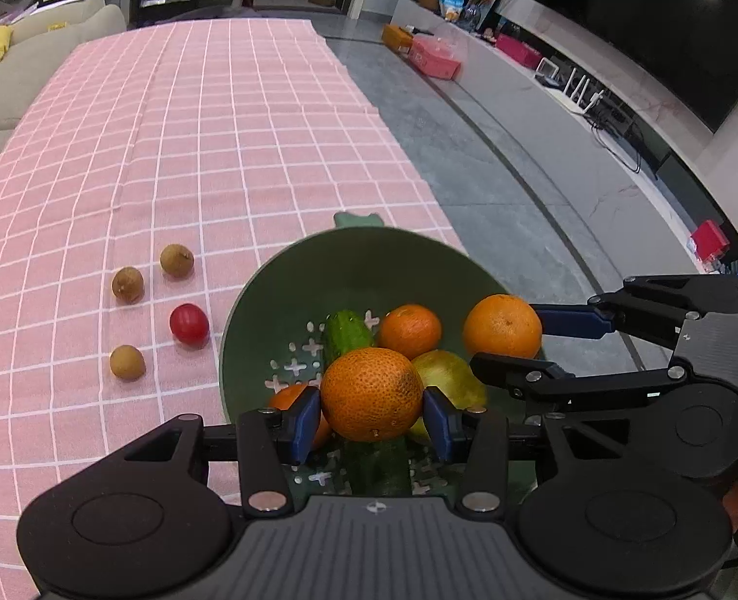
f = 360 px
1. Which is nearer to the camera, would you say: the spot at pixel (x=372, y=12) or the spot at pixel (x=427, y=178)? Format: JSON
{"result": "spot at pixel (x=427, y=178)"}
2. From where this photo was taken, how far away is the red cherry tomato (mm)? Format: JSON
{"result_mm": 223}
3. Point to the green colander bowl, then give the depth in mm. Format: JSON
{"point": [354, 261], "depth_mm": 238}
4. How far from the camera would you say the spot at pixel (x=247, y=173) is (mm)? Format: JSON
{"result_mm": 343}
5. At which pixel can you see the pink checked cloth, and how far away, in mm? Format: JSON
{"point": [179, 130], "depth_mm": 359}
